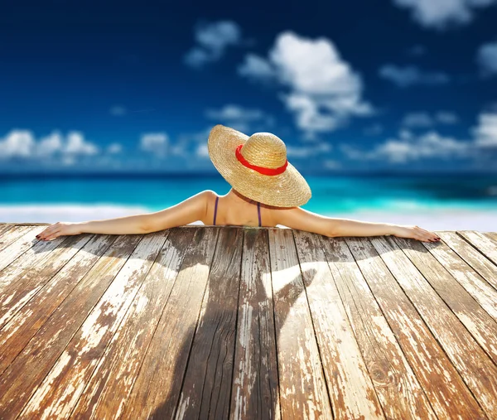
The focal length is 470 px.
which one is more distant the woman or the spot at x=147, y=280 The more distant is the woman.
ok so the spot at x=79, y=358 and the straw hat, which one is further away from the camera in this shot I think the straw hat.
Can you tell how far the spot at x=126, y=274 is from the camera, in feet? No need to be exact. Looks like 5 feet.
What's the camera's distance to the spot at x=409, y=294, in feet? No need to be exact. I'd estimate 5 feet.
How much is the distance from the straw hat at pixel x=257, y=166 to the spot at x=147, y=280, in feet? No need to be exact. Estimated: 2 feet.
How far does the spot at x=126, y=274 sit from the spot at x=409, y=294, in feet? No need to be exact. ~3 feet
